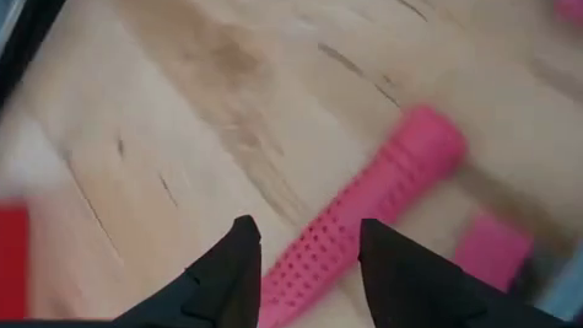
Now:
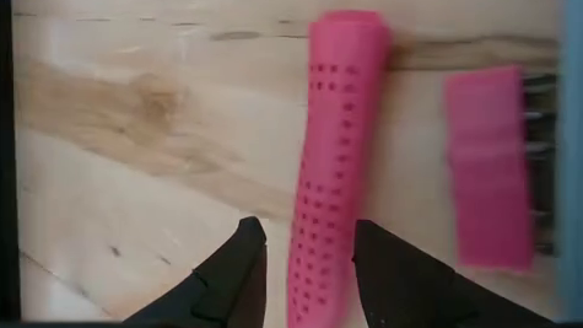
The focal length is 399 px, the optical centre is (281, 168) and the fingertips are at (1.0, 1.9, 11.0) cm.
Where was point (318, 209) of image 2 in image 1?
[330, 242]
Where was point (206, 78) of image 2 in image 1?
[293, 70]
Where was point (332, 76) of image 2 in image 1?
[403, 159]
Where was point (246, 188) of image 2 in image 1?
[273, 178]
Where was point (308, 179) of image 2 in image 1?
[336, 216]
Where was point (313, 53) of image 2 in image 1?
[400, 131]
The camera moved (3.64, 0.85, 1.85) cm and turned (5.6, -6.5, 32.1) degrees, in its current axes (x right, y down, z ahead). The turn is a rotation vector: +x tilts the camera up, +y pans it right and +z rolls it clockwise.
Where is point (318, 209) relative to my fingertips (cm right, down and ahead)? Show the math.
Match in image 1: (330, 242)
Lens distortion: small
Corrected for the turn = (330, 242) rotated by (-5.6, 6.5, -32.1) degrees = (420, 231)
Disparity in x = 420 - 318 = 102 px
Pixels from centre = 420 - 281 = 139 px
Depth = (focal length * move right - pixels from centre * move ahead) / disparity = (399 * 3.64 - 139 * 1.85) / 102 = (1452.36 - 257.15) / 102 = 1195.21 / 102 = 11.7 cm
Right of the camera = (x - centre x) * depth / focal length = (318 - 281) * 11.7 / 399 = 1.1 cm
Down from the camera = (y - centre y) * depth / focal length = (209 - 168) * 11.7 / 399 = 1.2 cm
Offset = (right, down, depth) - fingertips = (1.1, 1.2, 11.7) - (1.0, 1.9, 11.0) = (0.1, -0.7, 0.7) cm
Between the fingers? maybe
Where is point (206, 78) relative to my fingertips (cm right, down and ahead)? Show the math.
Match in image 1: (293, 70)
Lens distortion: small
Corrected for the turn = (293, 70) rotated by (-5.6, 6.5, -32.1) degrees = (293, 105)
Disparity in x = 293 - 206 = 87 px
Pixels from centre = 293 - 281 = 12 px
Depth = (focal length * move right - pixels from centre * move ahead) / disparity = (399 * 3.64 - 12 * 1.85) / 87 = (1452.36 - 22.2) / 87 = 1430.16 / 87 = 16.4 cm
Right of the camera = (x - centre x) * depth / focal length = (206 - 281) * 16.4 / 399 = -3.1 cm
Down from the camera = (y - centre y) * depth / focal length = (78 - 168) * 16.4 / 399 = -3.7 cm
Offset = (right, down, depth) - fingertips = (-3.1, -3.7, 16.4) - (1.0, 1.9, 11.0) = (-4.1, -5.6, 5.4) cm
Between the fingers? no
